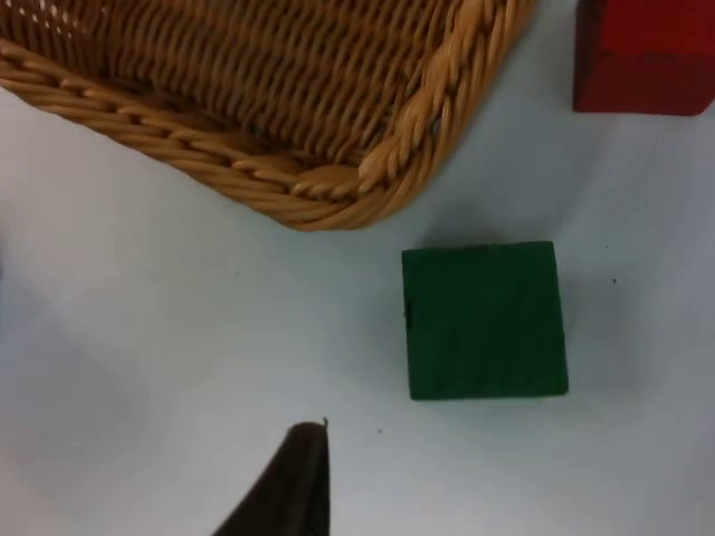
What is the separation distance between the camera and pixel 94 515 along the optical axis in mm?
266

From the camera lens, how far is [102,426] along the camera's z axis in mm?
273

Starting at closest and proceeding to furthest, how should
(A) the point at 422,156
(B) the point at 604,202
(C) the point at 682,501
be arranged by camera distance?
(A) the point at 422,156 < (C) the point at 682,501 < (B) the point at 604,202

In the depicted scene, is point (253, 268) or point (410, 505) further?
point (253, 268)

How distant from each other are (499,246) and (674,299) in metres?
0.084

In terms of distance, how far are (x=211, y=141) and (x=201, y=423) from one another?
0.370 feet

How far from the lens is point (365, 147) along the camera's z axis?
10.63 inches

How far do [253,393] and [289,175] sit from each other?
97 mm

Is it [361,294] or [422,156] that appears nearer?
[422,156]

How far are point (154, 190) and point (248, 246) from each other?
48 millimetres

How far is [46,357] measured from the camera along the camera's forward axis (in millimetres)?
281

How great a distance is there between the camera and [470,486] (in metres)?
0.252

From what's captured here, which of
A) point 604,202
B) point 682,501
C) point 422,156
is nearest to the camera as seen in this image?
point 422,156

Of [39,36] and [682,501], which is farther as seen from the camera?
[39,36]

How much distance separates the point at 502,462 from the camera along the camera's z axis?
25.3 centimetres

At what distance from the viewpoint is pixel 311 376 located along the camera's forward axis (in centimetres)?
26.7

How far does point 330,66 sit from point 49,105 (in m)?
0.107

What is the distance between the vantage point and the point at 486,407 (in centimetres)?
25.7

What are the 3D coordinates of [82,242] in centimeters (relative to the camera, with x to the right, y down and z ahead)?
(-11.5, -1.9, 28.9)

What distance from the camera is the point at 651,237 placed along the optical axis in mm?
262

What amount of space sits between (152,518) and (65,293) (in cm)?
9.9

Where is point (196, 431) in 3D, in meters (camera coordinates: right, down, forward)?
(-0.063, 0.057, 0.268)

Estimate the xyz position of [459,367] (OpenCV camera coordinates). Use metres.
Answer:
(0.032, 0.025, 0.213)
